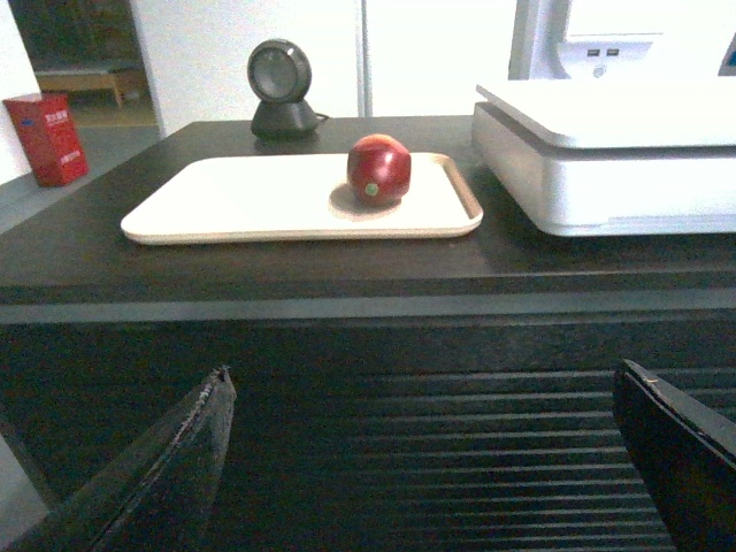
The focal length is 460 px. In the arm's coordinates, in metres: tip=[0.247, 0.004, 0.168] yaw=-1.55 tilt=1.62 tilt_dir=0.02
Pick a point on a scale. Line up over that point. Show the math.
Scale: pixel (610, 173)
Where the gripper would land: below the picture
Offset right in the picture ≈ 0.148 m
Offset up in the picture ≈ 0.229 m
Picture right, in the arm's axes = (cos(yaw), sin(yaw)) = (cos(-1.55), sin(-1.55)) = (0.021, -1.000)
Picture up, in the arm's axes = (-sin(yaw), cos(yaw)) = (1.000, 0.021)
Move = offset right × picture right + offset up × picture up = 0.148 × (0.021, -1.000) + 0.229 × (1.000, 0.021) = (0.232, -0.143) m
Goal = tip + move = (0.247, 0.004) + (0.232, -0.143) = (0.479, -0.139) m
Distance to move = √(0.232² + (-0.143)²) = 0.273 m
Lined up to begin with (within 0.02 m)? 0.273 ≥ 0.02, so no
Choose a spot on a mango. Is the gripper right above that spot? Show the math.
Mango: pixel (378, 170)
Where the gripper would land: below the picture
Offset right in the picture ≈ -0.007 m
Offset up in the picture ≈ 0.321 m
Picture right, in the arm's axes = (cos(yaw), sin(yaw)) = (cos(-1.55), sin(-1.55)) = (0.021, -1.000)
Picture up, in the arm's axes = (-sin(yaw), cos(yaw)) = (1.000, 0.021)
Move = offset right × picture right + offset up × picture up = -0.007 × (0.021, -1.000) + 0.321 × (1.000, 0.021) = (0.321, 0.014) m
Goal = tip + move = (0.247, 0.004) + (0.321, 0.014) = (0.568, 0.018) m
Distance to move = √(0.321² + 0.014²) = 0.321 m
Lined up (within 0.02 m)? 0.321 ≥ 0.02, so no
